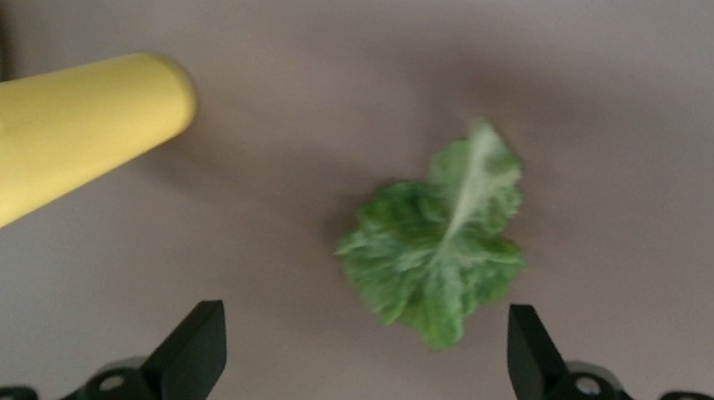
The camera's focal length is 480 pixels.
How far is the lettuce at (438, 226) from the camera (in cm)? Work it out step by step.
Real size ~ 10.8 cm
Endpoints: (401, 181), (497, 299)
Size in the image = sqrt((497 - 401)**2 + (299 - 181)**2) = 152 px
Distance = focal length * real size / size in the image = 480 * 10.8 / 152 = 34.1 cm
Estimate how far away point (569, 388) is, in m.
0.104
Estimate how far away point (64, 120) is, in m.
0.239
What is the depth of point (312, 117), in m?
0.324
